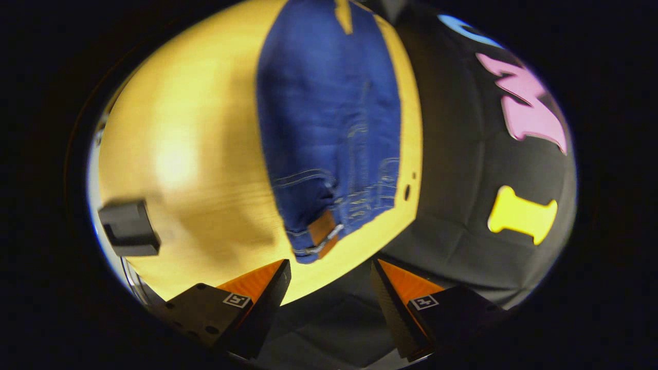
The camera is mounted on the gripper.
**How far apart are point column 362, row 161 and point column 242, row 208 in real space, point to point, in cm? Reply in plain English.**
Between point column 362, row 161 and point column 242, row 208, the distance is 20.3 centimeters.

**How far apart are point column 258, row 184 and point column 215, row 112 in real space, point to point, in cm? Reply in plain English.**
Between point column 258, row 184 and point column 215, row 112, the distance is 10.5 centimeters.

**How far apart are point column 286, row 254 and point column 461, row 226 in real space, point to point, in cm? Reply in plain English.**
Between point column 286, row 254 and point column 461, row 226, the distance is 55.9 centimeters.

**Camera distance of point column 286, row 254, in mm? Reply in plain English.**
Point column 286, row 254 appears at a camera distance of 218 millimeters.

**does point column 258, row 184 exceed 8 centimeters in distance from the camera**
yes

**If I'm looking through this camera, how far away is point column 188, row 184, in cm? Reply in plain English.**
Point column 188, row 184 appears at a camera distance of 12.1 centimeters.

